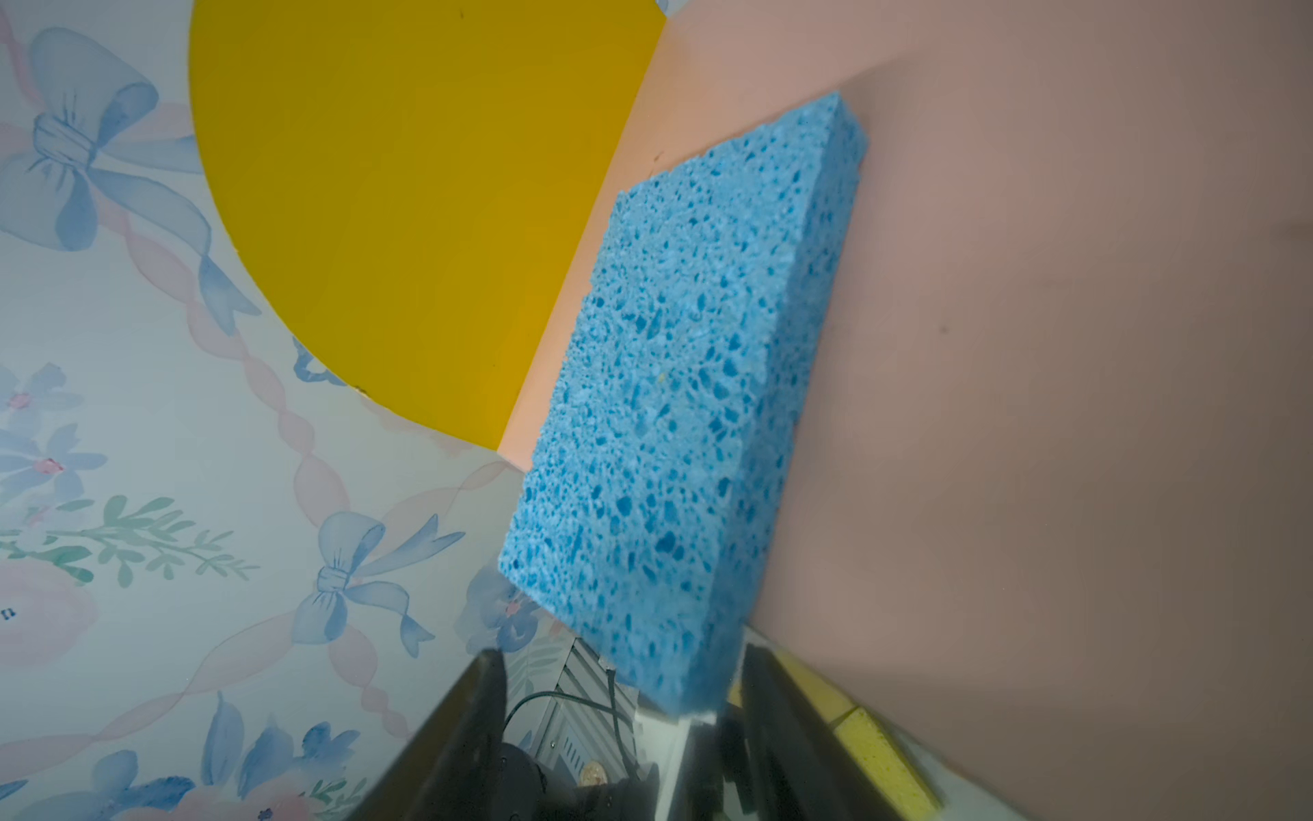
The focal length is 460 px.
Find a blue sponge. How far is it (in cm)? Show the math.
Pixel: (654, 483)
Edges: (604, 654), (766, 125)
Size in pixels = sqrt((766 - 604)^2 + (654 - 125)^2) = 553 px
Physical size: about 11.8 cm
Distance = focal length * physical size / size in pixels = 460 * 11.8 / 553 = 9.8 cm
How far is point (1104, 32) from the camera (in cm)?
7.8
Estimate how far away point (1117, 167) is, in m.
0.070
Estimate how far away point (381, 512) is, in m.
0.507
